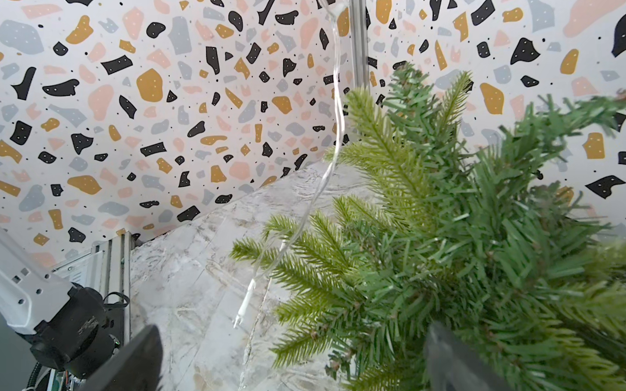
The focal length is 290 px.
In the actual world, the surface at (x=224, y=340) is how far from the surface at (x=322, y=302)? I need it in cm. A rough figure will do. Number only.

35

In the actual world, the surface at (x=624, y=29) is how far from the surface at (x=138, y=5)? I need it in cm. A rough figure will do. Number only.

78

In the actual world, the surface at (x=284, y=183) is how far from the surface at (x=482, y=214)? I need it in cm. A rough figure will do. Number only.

65

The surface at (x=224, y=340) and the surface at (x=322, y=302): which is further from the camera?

surface at (x=224, y=340)

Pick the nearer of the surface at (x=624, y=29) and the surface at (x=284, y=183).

surface at (x=624, y=29)

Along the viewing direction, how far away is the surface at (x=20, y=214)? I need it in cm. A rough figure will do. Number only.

60

